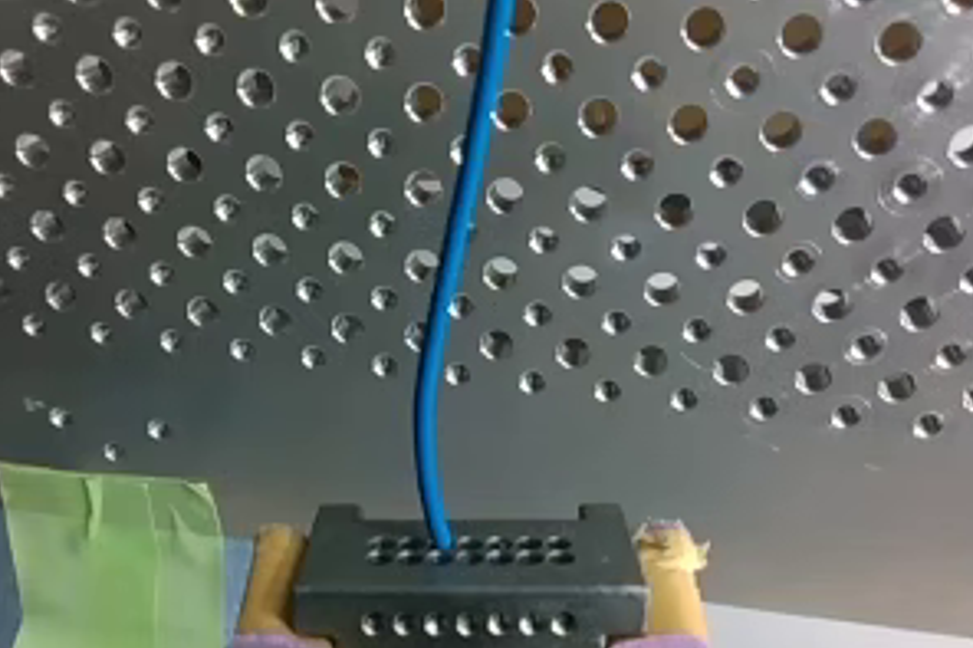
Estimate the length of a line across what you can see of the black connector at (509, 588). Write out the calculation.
Real size: about 4.2 cm
Opposite edges: (294, 588), (642, 588)
Size in pixels = 642 - 294 = 348 px
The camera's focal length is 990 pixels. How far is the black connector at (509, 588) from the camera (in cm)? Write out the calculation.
Depth = focal length * real size / size in pixels = 990 * 4.2 / 348 = 11.9 cm
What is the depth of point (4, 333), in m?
0.28
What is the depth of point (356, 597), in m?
0.12
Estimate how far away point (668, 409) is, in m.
0.26
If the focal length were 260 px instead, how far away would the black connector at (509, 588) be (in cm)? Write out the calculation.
Depth = focal length * real size / size in pixels = 260 * 4.2 / 348 = 3.1 cm
